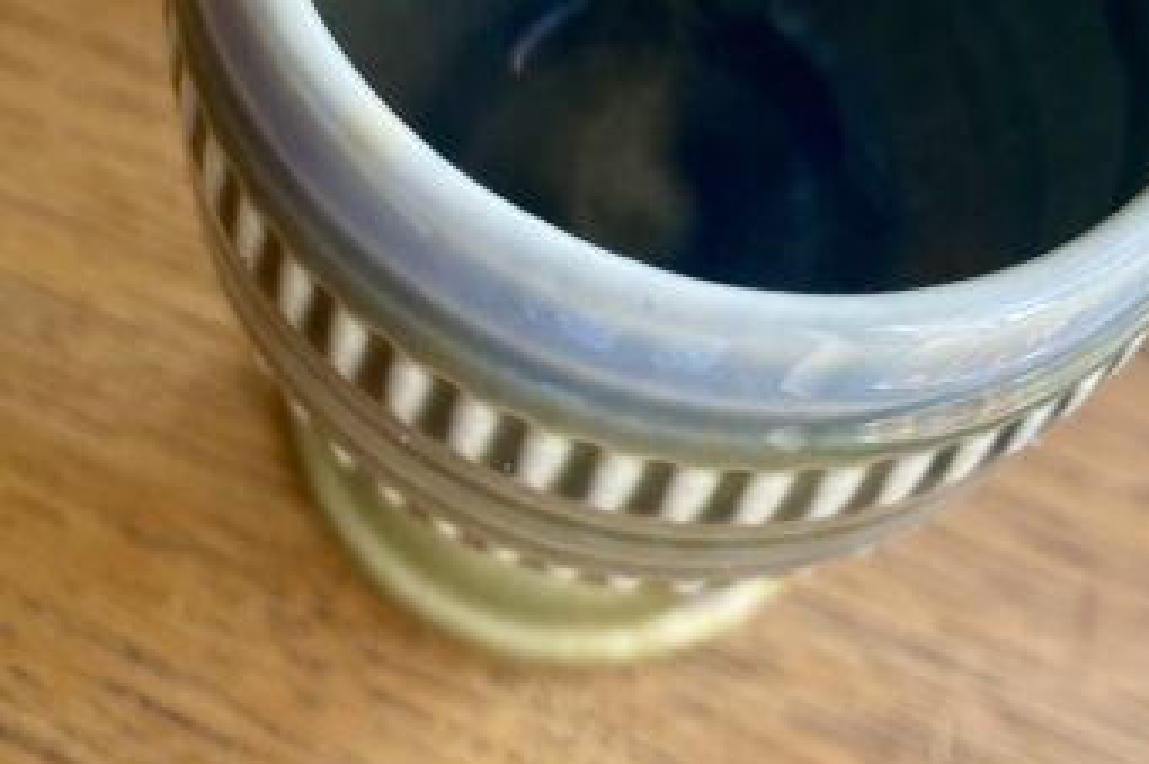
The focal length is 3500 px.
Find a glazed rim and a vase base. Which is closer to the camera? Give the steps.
Glazed rim: pixel (633, 289), depth: about 21.2 cm
Vase base: pixel (511, 586), depth: about 28.0 cm
Compare the depths: 21.2 < 28.0
Closer to the camera: glazed rim
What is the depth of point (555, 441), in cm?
22.2
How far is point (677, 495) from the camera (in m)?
0.225
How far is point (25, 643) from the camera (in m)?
0.279
